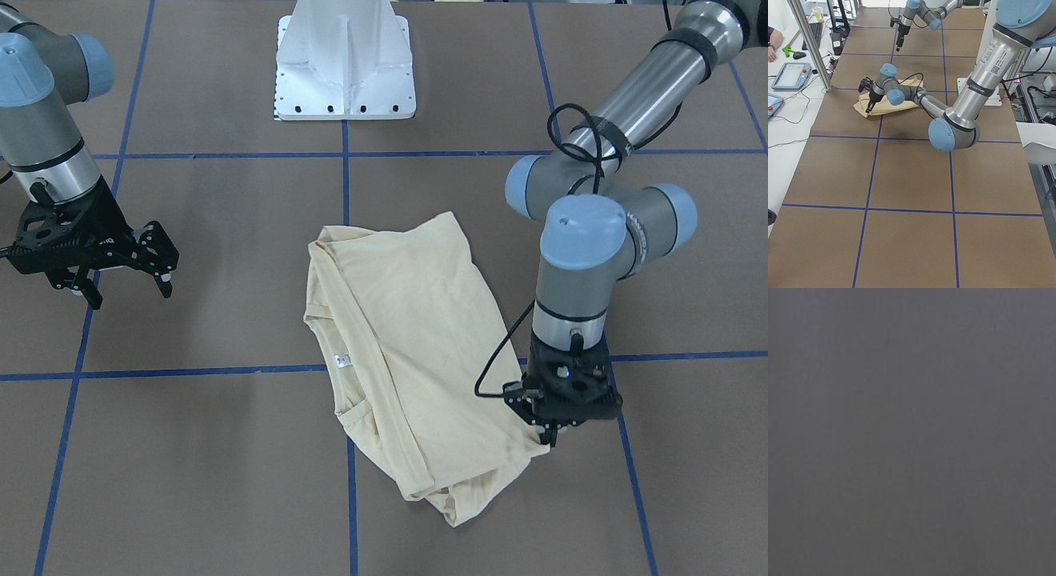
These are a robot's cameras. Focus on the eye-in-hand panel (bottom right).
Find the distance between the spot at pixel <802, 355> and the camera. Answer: Roughly 31.4 centimeters from the viewpoint.
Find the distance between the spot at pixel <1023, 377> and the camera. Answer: Roughly 29.2 centimeters from the viewpoint.
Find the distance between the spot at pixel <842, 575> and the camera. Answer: Roughly 24.9 centimeters from the viewpoint.
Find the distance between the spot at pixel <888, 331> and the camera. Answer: Roughly 31.7 centimeters from the viewpoint.
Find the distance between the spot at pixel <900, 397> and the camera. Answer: Roughly 29.4 centimeters from the viewpoint.
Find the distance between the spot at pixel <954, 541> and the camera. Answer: Roughly 25.2 centimeters from the viewpoint.
